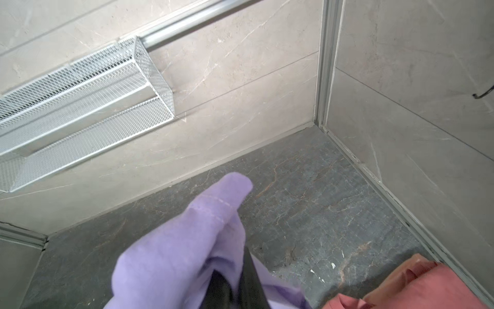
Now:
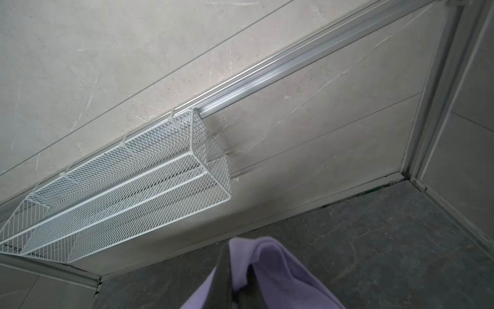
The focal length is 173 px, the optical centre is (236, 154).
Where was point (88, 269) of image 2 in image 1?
[31, 227]
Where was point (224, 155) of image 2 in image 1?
[170, 90]
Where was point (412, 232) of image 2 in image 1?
[312, 156]
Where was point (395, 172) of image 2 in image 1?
[310, 121]
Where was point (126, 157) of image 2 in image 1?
[73, 83]
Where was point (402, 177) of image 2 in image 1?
[313, 124]
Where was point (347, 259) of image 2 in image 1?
[270, 179]
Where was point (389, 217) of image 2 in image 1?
[301, 149]
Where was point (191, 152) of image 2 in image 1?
[134, 62]
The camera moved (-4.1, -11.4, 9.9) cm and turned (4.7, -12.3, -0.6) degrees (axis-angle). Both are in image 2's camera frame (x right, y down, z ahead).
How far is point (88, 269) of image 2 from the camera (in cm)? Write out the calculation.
Match in image 1: (31, 227)
Lens distortion: small, but non-square pixels can throw off triangulation
Depth ~ 67.8 cm
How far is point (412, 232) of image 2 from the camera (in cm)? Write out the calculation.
Match in image 1: (312, 156)
Lens distortion: small, but non-square pixels can throw off triangulation
Depth ~ 39.9 cm
